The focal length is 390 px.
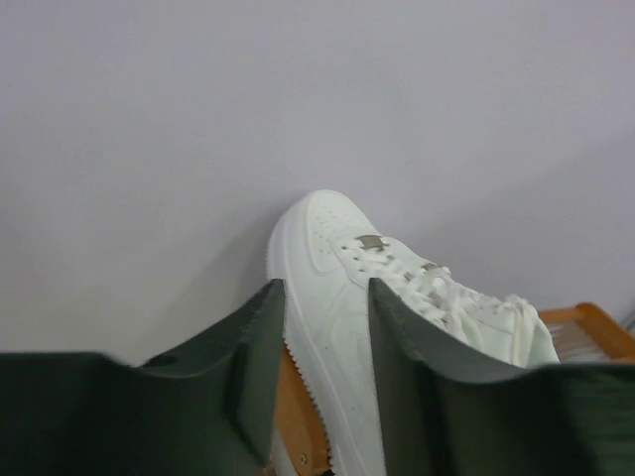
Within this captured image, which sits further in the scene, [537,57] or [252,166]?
[537,57]

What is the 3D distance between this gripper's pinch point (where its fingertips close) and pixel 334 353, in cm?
12.1

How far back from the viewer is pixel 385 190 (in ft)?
1.288

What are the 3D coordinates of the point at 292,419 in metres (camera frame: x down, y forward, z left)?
(0.130, 0.278, 0.022)

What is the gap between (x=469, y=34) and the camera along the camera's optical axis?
1.077 ft

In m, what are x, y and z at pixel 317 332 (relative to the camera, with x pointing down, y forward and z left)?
(0.066, 0.270, 0.003)

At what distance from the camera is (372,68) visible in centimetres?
31.9

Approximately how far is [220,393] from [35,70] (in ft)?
0.954

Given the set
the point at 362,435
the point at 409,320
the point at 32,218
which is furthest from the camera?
the point at 32,218

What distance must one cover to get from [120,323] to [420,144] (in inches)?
13.98

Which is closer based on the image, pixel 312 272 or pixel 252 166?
pixel 312 272

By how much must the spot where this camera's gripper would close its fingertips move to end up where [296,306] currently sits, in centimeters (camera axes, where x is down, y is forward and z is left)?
(3.2, 14.1, 2.1)

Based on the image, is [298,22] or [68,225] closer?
[298,22]

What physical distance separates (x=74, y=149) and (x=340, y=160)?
21.3 cm

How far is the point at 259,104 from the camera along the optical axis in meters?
0.306

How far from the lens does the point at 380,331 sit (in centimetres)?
10.7

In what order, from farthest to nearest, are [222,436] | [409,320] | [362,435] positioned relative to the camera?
[362,435]
[409,320]
[222,436]

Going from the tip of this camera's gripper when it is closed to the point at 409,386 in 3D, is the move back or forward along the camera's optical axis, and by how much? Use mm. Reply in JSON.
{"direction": "back", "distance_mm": 79}

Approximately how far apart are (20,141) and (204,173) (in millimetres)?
129

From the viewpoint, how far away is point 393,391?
0.087 meters

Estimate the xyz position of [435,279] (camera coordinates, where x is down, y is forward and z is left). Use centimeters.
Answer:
(2.8, 27.1, -7.9)

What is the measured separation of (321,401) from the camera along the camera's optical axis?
0.853 ft

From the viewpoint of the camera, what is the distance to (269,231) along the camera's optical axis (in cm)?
38.0

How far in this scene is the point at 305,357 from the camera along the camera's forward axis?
27.4 centimetres

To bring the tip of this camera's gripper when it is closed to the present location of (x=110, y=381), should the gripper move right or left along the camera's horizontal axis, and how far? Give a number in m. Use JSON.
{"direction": "left", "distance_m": 0.022}

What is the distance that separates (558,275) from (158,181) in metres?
0.575

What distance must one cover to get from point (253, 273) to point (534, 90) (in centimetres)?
33.7
